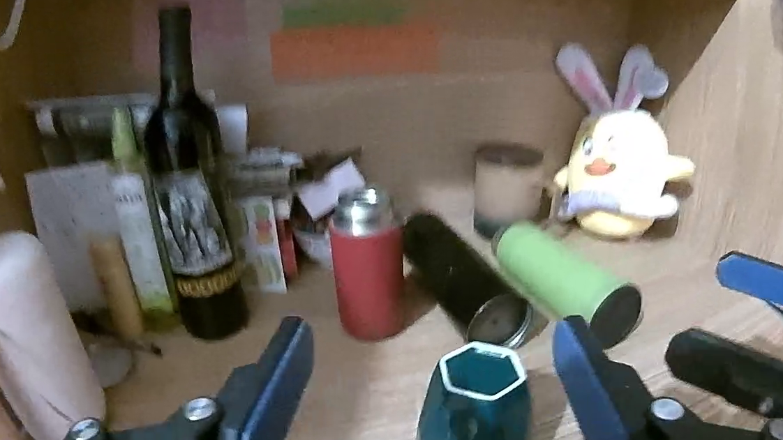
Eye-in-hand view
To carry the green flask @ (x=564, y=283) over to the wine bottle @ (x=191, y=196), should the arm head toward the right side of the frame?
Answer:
No
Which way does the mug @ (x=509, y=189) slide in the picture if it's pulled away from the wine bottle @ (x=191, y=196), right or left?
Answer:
Right
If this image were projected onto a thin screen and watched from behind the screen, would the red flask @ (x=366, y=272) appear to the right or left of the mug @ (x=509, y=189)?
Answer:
Right
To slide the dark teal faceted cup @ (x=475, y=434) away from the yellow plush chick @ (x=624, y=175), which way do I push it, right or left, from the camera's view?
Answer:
Left
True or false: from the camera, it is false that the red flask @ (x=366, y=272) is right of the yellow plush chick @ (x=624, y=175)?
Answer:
True
